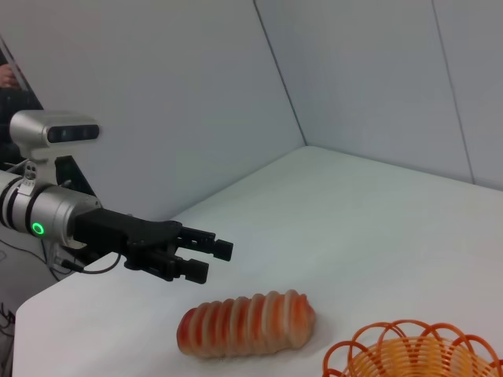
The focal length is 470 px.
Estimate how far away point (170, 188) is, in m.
0.947
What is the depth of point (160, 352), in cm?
58.6
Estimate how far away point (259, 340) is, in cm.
48.7
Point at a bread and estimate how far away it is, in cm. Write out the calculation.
Location: (245, 322)
Opposite edges: (177, 337), (314, 316)
Apparent size = sqrt((314 - 177)^2 + (337 - 316)^2) = 139 px
Physical size: about 15.4 cm
Depth = focal length * physical size / apparent size = 470 * 15.4 / 139 = 52.1 cm
